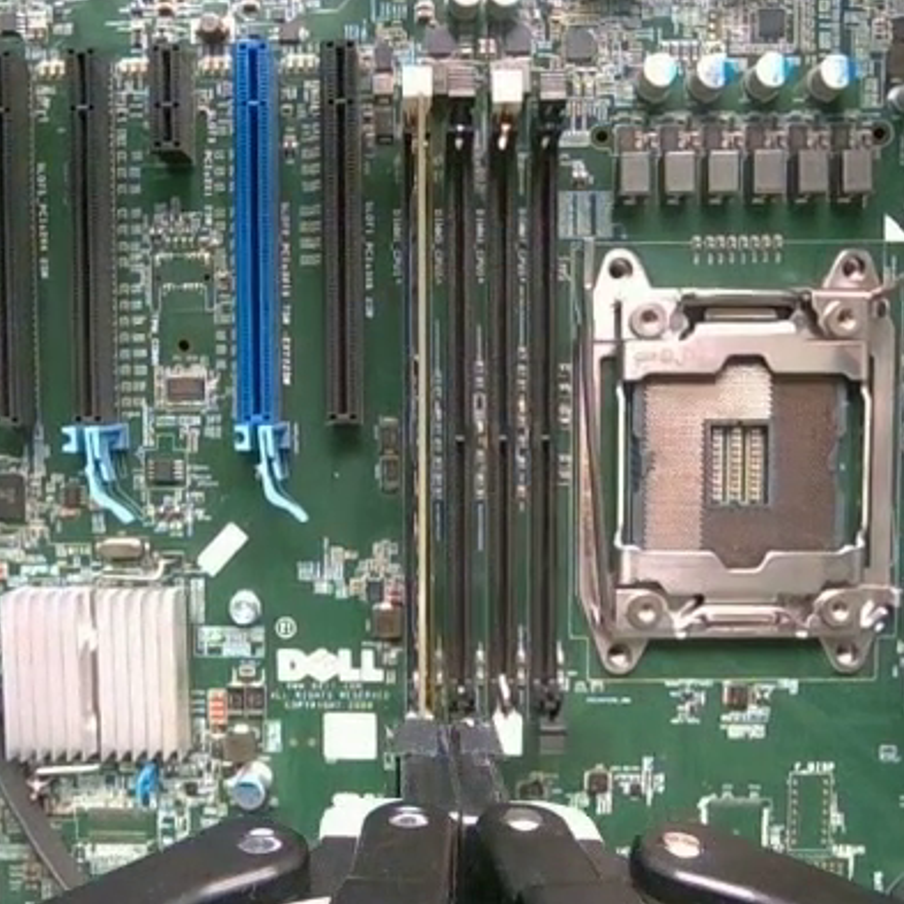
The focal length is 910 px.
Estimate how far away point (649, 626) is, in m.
0.220
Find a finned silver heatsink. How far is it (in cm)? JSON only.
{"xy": [95, 677], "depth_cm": 22.5}
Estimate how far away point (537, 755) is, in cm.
22.9
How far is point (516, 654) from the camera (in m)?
0.224
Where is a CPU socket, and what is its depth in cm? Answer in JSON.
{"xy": [734, 465], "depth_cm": 22.2}
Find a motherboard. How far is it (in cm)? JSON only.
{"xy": [454, 355], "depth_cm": 22.1}
